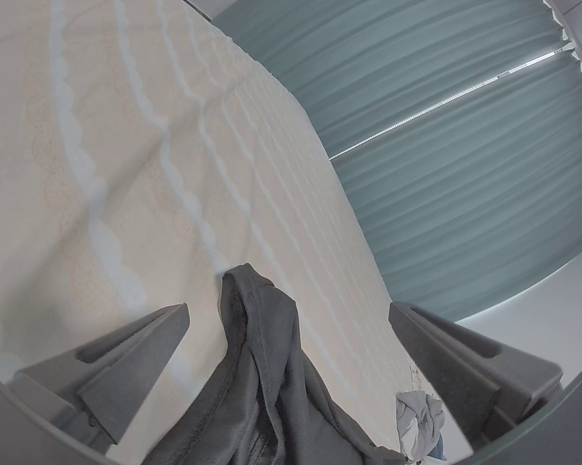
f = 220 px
Which is the far one, pixel x=454, y=37 or pixel x=289, y=197?
=> Of the two, pixel x=454, y=37 and pixel x=289, y=197, the farther is pixel x=454, y=37.
Pixel x=439, y=288 — depth?
=> By my estimate, pixel x=439, y=288 is 61.3in from the camera.
Can you tell how far pixel x=136, y=302 is from the camera?
=> Pixel x=136, y=302 is at a depth of 4.2in.
